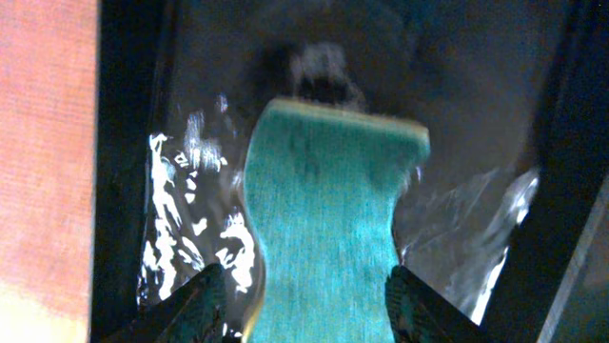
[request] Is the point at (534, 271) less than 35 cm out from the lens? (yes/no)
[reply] Yes
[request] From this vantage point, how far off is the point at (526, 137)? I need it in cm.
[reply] The distance between the lens and the point at (526, 137) is 14.2 cm.
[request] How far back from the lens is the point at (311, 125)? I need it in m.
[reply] From the lens, the point at (311, 125) is about 0.130 m away.
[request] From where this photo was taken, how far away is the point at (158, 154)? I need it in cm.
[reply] The point at (158, 154) sits 14.2 cm from the camera.
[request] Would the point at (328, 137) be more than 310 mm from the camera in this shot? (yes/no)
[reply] No
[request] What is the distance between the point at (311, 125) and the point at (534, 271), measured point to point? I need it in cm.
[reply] The vector from the point at (311, 125) to the point at (534, 271) has a length of 12.7 cm.
